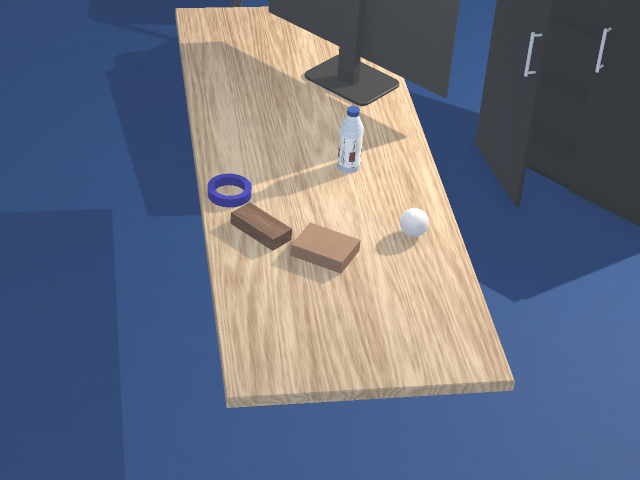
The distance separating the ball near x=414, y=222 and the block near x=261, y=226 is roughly 0.35 m.
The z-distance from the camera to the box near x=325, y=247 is 3.14 m.
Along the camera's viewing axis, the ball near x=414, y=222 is 3.20 m out.
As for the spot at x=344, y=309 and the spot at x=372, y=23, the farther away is the spot at x=372, y=23.
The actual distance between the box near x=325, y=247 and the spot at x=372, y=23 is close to 0.77 m.
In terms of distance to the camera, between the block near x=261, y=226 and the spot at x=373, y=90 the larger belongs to the spot at x=373, y=90.
